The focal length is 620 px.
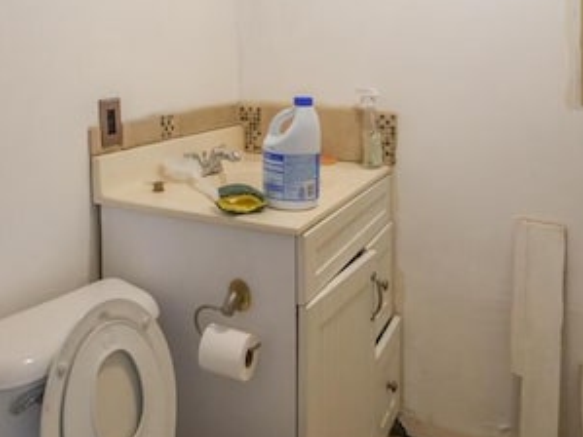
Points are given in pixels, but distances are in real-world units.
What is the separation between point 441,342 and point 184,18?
1.31 m

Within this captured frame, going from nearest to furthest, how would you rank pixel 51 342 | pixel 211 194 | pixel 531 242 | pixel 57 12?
pixel 51 342, pixel 57 12, pixel 211 194, pixel 531 242

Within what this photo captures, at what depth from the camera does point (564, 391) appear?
2.06 m

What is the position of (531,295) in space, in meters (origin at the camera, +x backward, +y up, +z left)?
(-1.98, -0.21, -0.67)

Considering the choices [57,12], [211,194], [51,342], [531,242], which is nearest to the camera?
[51,342]

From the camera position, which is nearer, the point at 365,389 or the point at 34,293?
the point at 34,293

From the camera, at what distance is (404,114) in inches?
80.1

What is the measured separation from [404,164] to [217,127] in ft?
2.03

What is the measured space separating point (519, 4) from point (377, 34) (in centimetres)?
40

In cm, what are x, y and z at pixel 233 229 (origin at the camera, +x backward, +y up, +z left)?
(-140, -2, 14)

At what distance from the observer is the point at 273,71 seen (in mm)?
2163

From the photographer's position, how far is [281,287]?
1.38 metres

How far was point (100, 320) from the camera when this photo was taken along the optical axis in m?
1.18

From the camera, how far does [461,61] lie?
1.94m

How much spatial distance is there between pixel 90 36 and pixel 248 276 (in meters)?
0.72

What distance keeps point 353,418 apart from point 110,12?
4.08ft

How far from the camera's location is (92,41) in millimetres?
1488

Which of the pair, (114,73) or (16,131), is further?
(114,73)

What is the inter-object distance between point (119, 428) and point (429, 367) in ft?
3.97

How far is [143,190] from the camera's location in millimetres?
1620

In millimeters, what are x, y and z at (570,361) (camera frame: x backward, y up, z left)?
(-2039, -406, -790)

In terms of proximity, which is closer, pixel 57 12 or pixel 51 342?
pixel 51 342

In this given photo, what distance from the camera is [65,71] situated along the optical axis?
1.41 m
